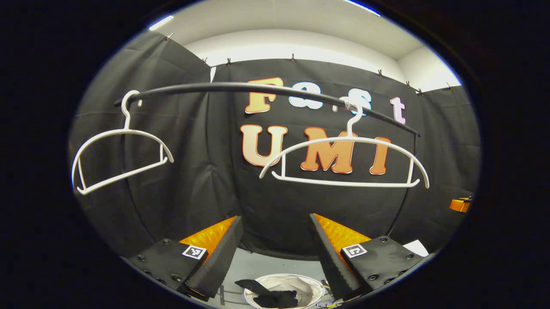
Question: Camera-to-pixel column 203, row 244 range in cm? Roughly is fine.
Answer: 7 centimeters

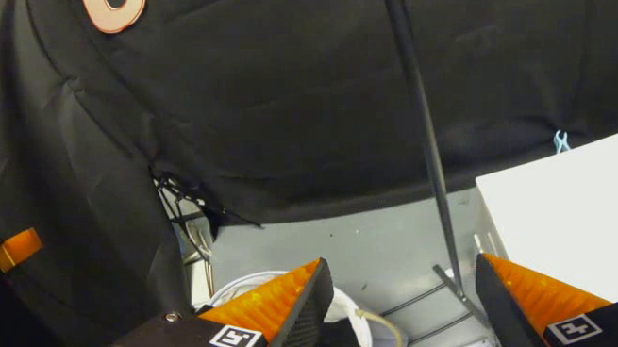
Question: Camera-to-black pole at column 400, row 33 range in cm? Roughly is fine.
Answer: 25 centimeters

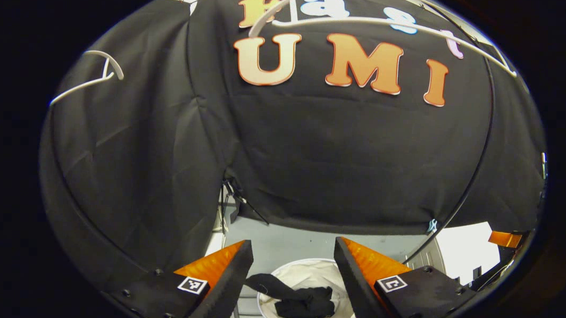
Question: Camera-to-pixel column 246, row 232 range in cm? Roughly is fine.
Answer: 91 centimeters

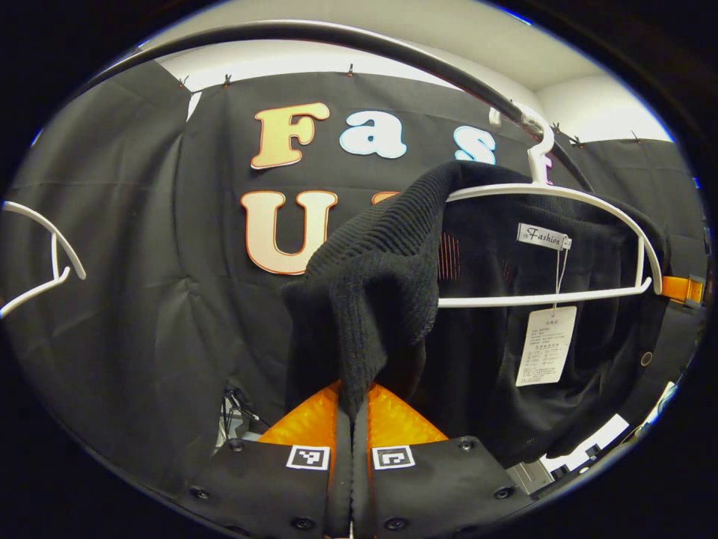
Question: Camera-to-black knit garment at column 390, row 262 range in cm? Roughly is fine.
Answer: 9 centimeters

